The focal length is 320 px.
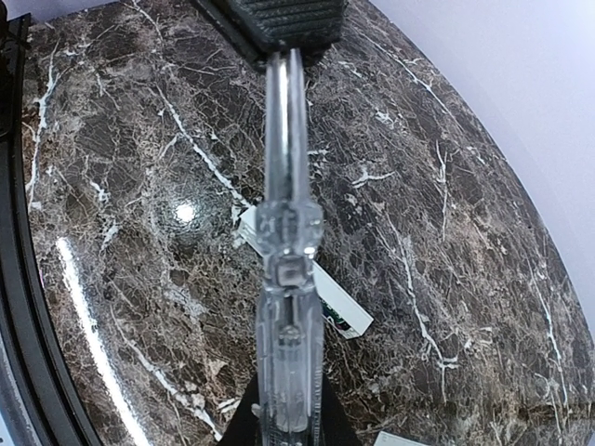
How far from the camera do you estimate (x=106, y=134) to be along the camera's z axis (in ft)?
1.00

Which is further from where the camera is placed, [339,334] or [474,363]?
[474,363]

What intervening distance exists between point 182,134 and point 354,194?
0.669 ft

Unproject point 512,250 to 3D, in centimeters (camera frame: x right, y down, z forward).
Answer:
(34.0, 4.1, 40.0)

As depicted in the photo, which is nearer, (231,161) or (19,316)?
(19,316)

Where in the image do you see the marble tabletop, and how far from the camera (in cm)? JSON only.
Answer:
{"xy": [139, 186], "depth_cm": 29.2}

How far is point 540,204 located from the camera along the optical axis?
473 millimetres

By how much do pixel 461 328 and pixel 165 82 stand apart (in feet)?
1.53

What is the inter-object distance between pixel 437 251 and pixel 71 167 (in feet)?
1.40

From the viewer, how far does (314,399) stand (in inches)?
2.34

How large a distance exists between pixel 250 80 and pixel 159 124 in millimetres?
136

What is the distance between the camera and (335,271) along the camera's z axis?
311 mm

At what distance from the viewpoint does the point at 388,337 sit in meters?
0.30

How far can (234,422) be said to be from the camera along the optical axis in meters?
0.07

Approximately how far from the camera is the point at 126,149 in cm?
30.4

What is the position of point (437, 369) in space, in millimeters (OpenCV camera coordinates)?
(162, 159, 296)

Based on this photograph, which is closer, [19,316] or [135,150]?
[19,316]

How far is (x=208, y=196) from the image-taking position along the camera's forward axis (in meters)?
0.31
